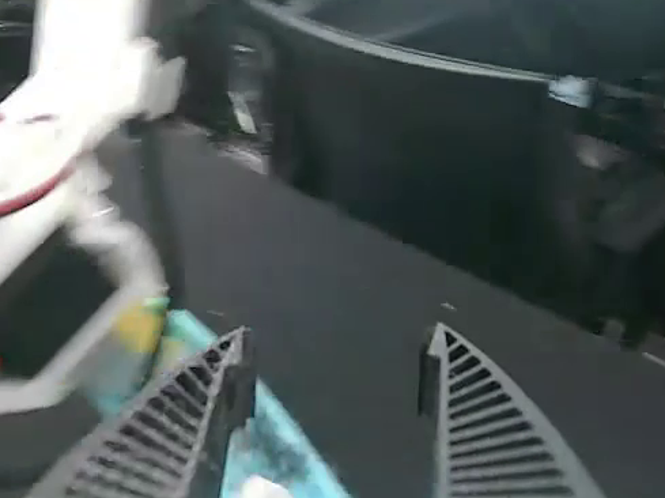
need distance the spot at column 548, row 332 to the spot at column 244, row 206
Give it in inches. Tell me briefly. It's about 11.1 inches.
Depth estimate for the spot at column 369, row 230, please. Give it in inches. Tell me briefly. Somewhere near 22.0 inches.
How far away does the spot at column 363, row 282 sit from the point where this was shot in inches? Tell me briefly. I'd estimate 19.6 inches.
Find the distance between the spot at column 165, row 410 and the camera. Give it in inches. Tell me briefly. Roughly 3.9 inches.
How far does the camera sit from the spot at column 261, row 327 in inches? Tell me briefly. It's roughly 17.5 inches from the lens.
Which sits closer to the camera, the spot at column 293, row 411 or the spot at column 244, row 206, in this frame? Tell me briefly. The spot at column 293, row 411.
How far off is the spot at column 548, row 332 from whoever took this picture in inches? Tell me briefly. The spot at column 548, row 332 sits about 18.6 inches away.
Quick check: how far is the spot at column 369, row 230 from the spot at column 293, row 411 in inches? Tell me briefly. I get 8.5 inches.
